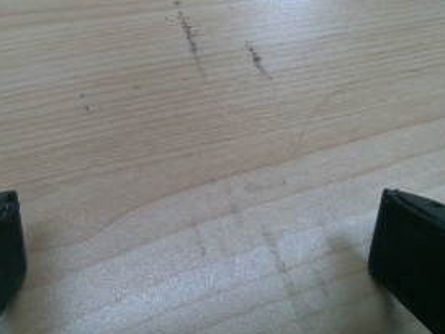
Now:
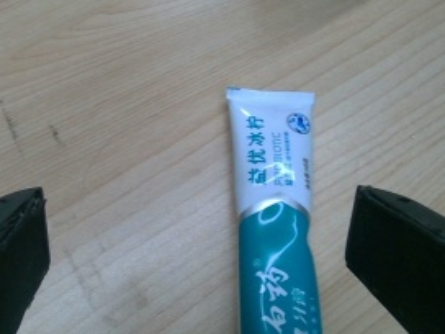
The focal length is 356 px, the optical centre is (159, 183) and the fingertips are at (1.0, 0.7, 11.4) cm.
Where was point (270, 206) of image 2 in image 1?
out of view
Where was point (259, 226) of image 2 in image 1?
out of view
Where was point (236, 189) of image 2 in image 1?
out of view
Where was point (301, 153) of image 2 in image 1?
out of view
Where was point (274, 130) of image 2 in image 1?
out of view
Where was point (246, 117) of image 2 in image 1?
out of view
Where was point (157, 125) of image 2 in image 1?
[420, 84]
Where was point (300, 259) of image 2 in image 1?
out of view
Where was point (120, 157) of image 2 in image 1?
[360, 115]
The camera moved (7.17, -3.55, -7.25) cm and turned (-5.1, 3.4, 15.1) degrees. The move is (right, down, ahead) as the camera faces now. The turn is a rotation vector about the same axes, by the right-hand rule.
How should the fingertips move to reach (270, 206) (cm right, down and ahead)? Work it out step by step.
Match in image 1: out of view, so can't triangulate
Depth ~ 15.8 cm
Right of the camera = (x - centre x) * depth / focal length = (270 - 159) * 15.8 / 356 = 4.9 cm
Down from the camera = (y - centre y) * depth / focal length = (206 - 183) * 15.8 / 356 = 1.0 cm
From the fingertips = (right, down, depth) - fingertips = (4.9, 1.0, 15.8) - (1.0, 0.7, 11.4) = (3.9, 0.3, 4.4) cm
Would the fingertips close on that exact spot? no
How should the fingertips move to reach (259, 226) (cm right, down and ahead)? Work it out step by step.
Match in image 1: out of view, so can't triangulate
Depth ~ 15.4 cm
Right of the camera = (x - centre x) * depth / focal length = (259 - 159) * 15.4 / 356 = 4.3 cm
Down from the camera = (y - centre y) * depth / focal length = (226 - 183) * 15.4 / 356 = 1.9 cm
From the fingertips = (right, down, depth) - fingertips = (4.3, 1.9, 15.4) - (1.0, 0.7, 11.4) = (3.3, 1.2, 4.0) cm
Would the fingertips close on that exact spot? no
